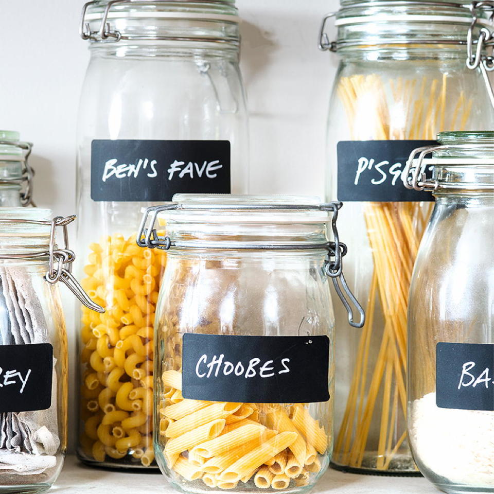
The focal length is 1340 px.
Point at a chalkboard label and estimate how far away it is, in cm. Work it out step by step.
Pixel: (255, 368)
Endpoints: (182, 367), (327, 370)
Span in the image = √((327 - 182)² + (370 - 367)²) = 145 px
Actual span ≈ 8.2 cm
Distance = focal length × actual span / span in the image = 1340 × 8.2 / 145 = 75.8 cm
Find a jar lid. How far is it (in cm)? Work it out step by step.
Pixel: (245, 209)
Endpoints: (162, 211), (327, 211)
Span in the image = 327 - 162 = 165 px
Actual span ≈ 9.4 cm
Distance = focal length × actual span / span in the image = 1340 × 9.4 / 165 = 76.3 cm
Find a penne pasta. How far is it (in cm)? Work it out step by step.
Pixel: (258, 456)
Endpoints: (222, 479), (296, 433)
Span in the image = √((296 - 222)² + (479 - 433)²) = 87 px
Actual span ≈ 4.9 cm
Distance = focal length × actual span / span in the image = 1340 × 4.9 / 87 = 75.5 cm
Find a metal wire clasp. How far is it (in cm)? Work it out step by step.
Pixel: (338, 269)
Endpoints: (325, 204), (353, 327)
Span in the image = √((353 - 325)² + (327 - 204)²) = 126 px
Actual span ≈ 7.4 cm
Distance = focal length × actual span / span in the image = 1340 × 7.4 / 126 = 78.7 cm
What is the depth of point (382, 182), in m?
0.835
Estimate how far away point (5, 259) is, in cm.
77.2
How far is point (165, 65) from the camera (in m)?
0.855
